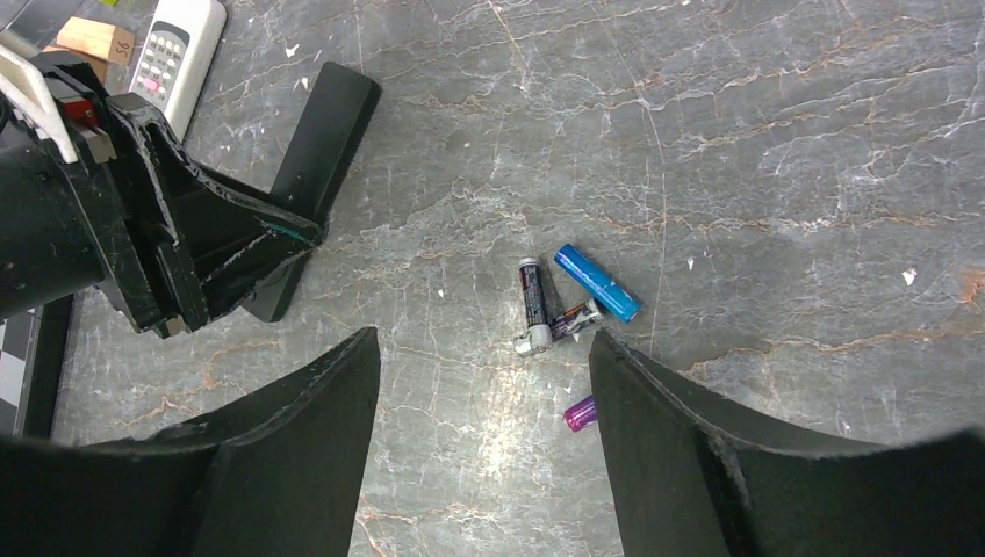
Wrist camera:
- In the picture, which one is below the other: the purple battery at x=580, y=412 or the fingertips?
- The purple battery at x=580, y=412 appears below the fingertips in the picture.
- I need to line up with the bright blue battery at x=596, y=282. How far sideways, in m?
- About 0.047 metres right.
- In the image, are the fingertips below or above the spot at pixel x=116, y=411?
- In the image, the fingertips are above the spot at pixel x=116, y=411.
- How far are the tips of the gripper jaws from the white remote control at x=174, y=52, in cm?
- Estimated at 31.9 centimetres.
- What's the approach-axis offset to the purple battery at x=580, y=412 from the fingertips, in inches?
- 0.4 inches forward.
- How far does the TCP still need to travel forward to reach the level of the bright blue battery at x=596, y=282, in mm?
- 52 millimetres from the fingertips.
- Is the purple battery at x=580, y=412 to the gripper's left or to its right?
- My answer: right.
